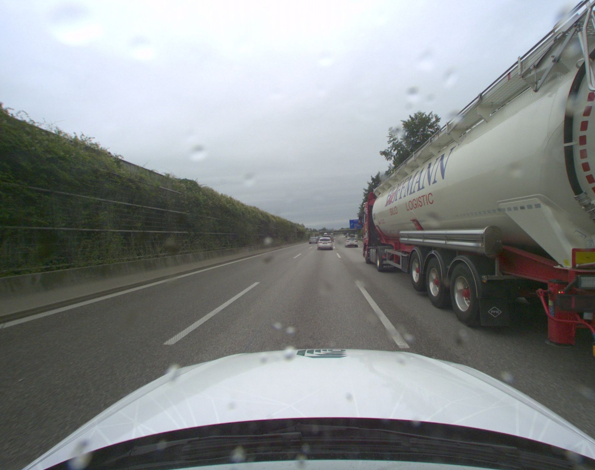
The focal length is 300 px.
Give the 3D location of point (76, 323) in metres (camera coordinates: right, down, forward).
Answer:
(-3.99, 1.60, 5.75)

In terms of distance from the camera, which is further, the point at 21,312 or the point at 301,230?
the point at 301,230

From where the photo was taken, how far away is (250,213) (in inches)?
1128

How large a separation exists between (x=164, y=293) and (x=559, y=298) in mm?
8672

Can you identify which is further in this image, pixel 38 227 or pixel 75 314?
pixel 38 227

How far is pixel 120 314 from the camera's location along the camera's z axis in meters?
6.50

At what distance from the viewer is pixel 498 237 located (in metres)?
3.91

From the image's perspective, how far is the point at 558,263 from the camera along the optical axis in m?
3.49

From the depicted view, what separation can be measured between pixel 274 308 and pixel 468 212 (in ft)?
13.9

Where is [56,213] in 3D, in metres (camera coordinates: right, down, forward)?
(-6.51, -0.58, 8.62)

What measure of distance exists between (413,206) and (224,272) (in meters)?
8.71

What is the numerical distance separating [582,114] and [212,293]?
8069 millimetres

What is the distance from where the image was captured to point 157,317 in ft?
19.9

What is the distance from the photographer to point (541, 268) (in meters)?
3.77

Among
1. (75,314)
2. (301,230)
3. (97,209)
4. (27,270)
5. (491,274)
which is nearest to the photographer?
(491,274)

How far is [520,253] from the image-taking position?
4.04m

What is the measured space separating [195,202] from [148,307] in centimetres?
1149

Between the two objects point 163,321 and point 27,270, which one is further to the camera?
point 27,270

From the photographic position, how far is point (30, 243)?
8080mm

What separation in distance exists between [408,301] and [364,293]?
4.34ft

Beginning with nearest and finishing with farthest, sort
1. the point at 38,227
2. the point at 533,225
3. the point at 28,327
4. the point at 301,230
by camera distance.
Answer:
the point at 533,225
the point at 28,327
the point at 38,227
the point at 301,230

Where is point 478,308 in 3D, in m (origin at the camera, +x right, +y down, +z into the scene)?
(2.77, 1.11, 4.36)

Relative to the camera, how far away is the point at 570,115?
8.57 ft
